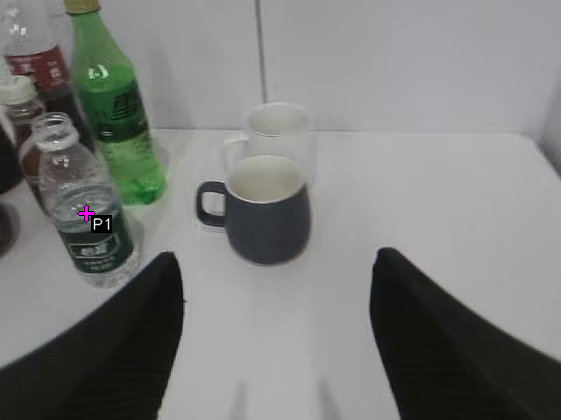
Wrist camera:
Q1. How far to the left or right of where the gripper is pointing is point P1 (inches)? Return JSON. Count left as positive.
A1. {"left_in": 6.1}

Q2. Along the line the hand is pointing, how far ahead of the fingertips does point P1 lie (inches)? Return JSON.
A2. {"result_in": 8.9}

